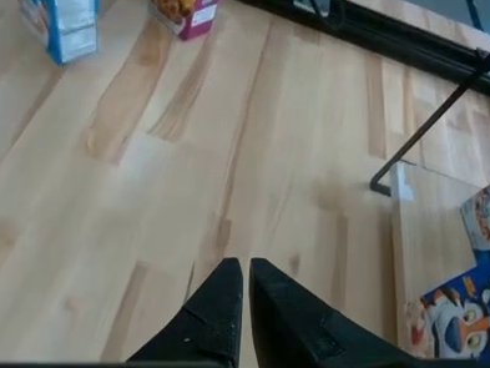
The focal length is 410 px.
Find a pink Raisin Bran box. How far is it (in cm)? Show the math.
Location: (190, 19)
Edges: (156, 14), (215, 14)
Span in pixels = 215 - 156 = 59 px
True span: about 6.8 cm
Distance = focal length * true span / span in pixels = 410 * 6.8 / 59 = 47.3 cm
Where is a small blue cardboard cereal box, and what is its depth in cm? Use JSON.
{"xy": [60, 9], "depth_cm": 35.5}
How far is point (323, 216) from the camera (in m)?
0.384
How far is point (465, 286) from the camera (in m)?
0.244
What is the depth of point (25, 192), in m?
0.320
